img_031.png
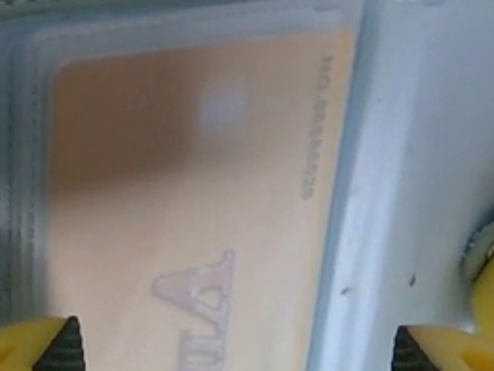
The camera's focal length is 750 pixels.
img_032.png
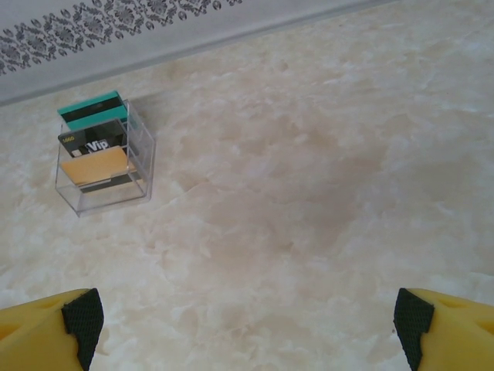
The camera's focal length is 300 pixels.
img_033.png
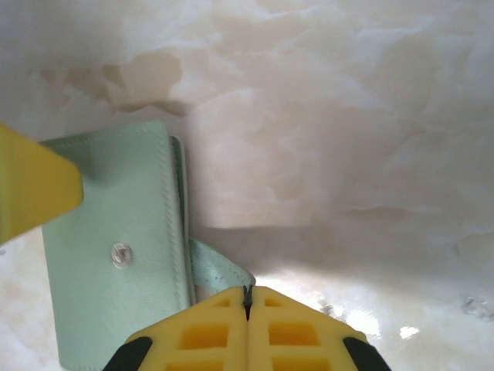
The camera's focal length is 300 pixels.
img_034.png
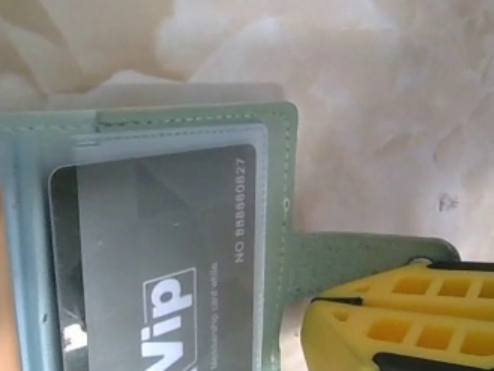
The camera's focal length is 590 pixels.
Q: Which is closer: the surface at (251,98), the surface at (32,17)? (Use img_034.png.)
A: The surface at (32,17)
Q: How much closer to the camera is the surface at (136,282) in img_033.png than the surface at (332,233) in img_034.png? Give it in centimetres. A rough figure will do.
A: 6cm
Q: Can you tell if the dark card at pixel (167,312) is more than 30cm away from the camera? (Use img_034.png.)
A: No
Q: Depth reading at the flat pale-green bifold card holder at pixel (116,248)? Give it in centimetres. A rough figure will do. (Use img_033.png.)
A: Around 13cm
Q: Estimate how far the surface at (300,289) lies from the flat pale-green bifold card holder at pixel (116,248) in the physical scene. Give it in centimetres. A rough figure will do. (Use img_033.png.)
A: Around 8cm
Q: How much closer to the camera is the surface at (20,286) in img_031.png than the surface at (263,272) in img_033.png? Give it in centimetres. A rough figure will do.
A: 3cm
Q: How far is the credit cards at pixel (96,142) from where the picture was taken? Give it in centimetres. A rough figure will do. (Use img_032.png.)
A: Around 38cm
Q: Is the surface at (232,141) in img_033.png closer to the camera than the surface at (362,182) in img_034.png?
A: Yes
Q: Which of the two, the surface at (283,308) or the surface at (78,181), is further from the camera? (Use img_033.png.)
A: The surface at (78,181)
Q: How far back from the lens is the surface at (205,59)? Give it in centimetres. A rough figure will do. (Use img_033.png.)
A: Around 13cm
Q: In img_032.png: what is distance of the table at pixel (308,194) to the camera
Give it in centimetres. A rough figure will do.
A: Around 32cm
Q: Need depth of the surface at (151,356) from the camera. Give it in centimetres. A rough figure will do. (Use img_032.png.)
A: Around 28cm
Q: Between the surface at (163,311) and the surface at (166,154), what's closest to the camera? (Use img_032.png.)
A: The surface at (163,311)
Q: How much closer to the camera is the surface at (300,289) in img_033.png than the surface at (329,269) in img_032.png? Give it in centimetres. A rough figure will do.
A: 15cm
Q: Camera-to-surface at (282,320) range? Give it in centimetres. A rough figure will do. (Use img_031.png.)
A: Around 14cm
